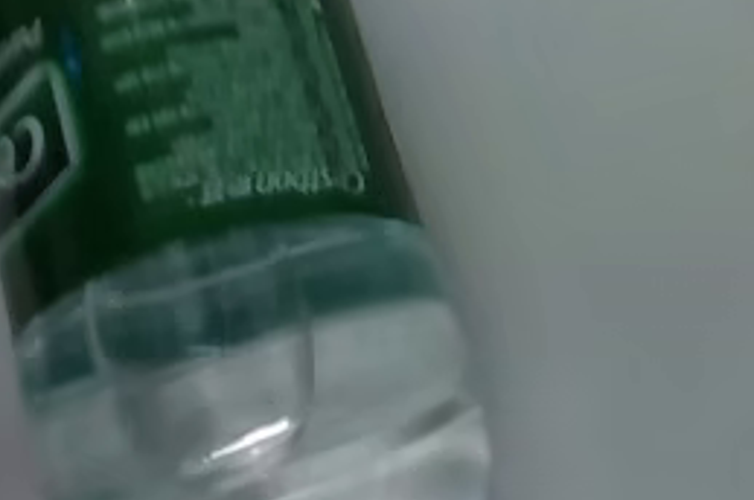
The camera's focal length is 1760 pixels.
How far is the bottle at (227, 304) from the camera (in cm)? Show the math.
Physical span ~ 5.8 cm
Opposite edges: (14, 349), (439, 261)
Span in pixels = sqrt((439 - 14)**2 + (349 - 261)**2) = 434 px
Distance = focal length * physical span / span in pixels = 1760 * 5.8 / 434 = 23.5 cm
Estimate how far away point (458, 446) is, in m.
0.24
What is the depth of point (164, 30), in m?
0.24
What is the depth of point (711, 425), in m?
0.28
